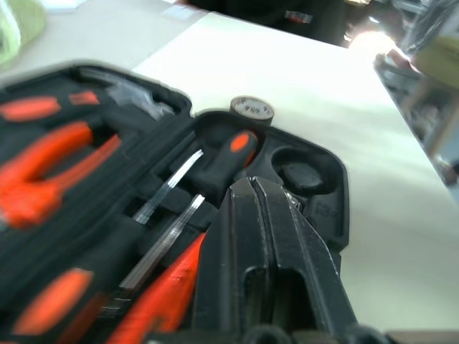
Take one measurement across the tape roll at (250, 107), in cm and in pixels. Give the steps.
True size ≈ 4.7 cm
Opposite edges: (231, 100), (272, 116)
Size in the image = √((272 - 231)² + (116 - 100)²) = 44 px
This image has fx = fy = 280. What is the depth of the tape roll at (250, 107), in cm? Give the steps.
Depth = focal length × true size / size in the image = 280 × 4.7 / 44 = 29.9 cm
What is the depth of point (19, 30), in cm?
33.0
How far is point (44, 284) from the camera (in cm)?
12.0
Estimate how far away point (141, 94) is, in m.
0.248
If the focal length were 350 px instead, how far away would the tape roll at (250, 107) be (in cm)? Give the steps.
Depth = focal length × true size / size in the image = 350 × 4.7 / 44 = 37.4 cm
